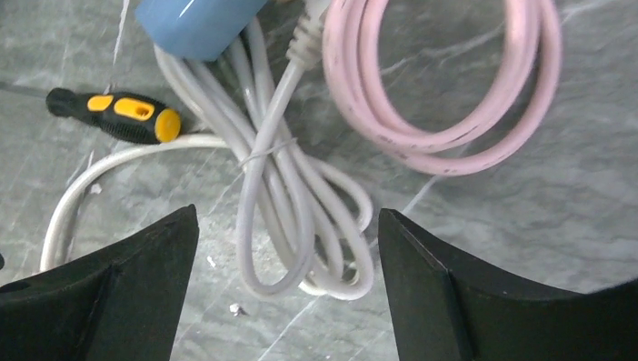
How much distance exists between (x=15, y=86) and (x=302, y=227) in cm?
21.5

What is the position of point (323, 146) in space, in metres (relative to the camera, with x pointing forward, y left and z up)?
(0.198, -0.002, 0.017)

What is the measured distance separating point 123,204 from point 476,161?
195 mm

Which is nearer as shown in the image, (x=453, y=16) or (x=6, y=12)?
(x=453, y=16)

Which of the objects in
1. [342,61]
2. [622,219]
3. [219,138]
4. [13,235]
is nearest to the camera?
[342,61]

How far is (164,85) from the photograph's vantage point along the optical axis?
0.215 m

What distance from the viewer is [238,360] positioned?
0.728 feet

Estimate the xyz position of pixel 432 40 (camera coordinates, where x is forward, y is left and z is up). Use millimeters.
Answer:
(180, -52, 64)

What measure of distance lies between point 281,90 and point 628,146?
0.147m

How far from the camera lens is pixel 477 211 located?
0.603 ft

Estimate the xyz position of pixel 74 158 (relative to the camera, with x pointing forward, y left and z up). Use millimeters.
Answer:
(235, 151, 13)

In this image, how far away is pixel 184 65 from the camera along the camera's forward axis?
0.624 ft

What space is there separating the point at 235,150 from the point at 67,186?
0.131m

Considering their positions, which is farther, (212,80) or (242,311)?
(242,311)

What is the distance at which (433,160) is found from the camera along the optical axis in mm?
171

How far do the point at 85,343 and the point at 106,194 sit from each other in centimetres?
18.3

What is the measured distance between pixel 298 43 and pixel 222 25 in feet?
0.118

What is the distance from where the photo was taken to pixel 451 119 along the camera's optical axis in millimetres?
182

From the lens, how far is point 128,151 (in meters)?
0.223

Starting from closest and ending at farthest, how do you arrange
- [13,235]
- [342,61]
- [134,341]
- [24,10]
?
[134,341] < [342,61] < [24,10] < [13,235]

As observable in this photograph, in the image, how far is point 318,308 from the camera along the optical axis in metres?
0.207

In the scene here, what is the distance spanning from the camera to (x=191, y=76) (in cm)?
19.0

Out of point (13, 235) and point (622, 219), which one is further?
point (13, 235)
